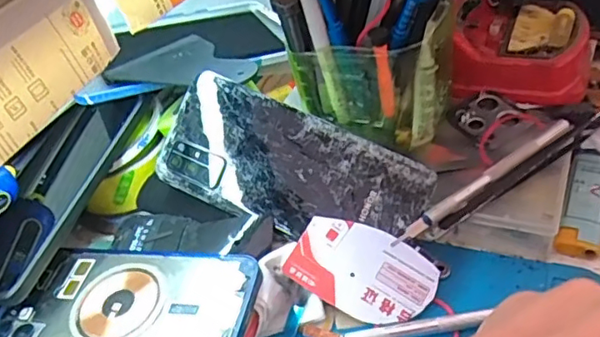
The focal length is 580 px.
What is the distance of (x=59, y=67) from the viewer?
0.799ft

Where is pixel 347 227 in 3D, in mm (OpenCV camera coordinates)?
(26, 32, 318)

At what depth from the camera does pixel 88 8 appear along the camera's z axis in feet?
0.854

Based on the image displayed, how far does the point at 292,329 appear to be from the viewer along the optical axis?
306 millimetres

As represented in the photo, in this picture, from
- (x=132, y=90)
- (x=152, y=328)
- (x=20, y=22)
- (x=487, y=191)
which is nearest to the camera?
(x=20, y=22)

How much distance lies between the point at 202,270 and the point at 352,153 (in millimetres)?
105

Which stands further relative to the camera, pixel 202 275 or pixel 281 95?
pixel 281 95

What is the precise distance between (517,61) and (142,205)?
0.856 ft

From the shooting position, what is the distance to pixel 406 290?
0.306m

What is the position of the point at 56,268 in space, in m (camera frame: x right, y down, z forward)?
(-0.140, 0.058, 0.334)

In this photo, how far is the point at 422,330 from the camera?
29.0 cm

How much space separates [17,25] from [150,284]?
14.7cm

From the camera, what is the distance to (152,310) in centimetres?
29.6

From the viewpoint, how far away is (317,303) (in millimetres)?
310

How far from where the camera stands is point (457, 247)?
33.7 centimetres

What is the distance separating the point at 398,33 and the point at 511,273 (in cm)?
14.3

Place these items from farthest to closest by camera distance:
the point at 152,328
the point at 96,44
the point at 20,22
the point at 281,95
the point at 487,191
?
the point at 281,95 > the point at 487,191 > the point at 152,328 > the point at 96,44 > the point at 20,22

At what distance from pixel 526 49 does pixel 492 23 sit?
0.038 meters

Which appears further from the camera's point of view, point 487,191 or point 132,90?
point 132,90

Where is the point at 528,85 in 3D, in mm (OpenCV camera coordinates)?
(148, -54, 376)

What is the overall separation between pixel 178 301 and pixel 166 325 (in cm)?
1.4

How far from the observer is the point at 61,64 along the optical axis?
0.245 metres

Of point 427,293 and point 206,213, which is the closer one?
point 427,293
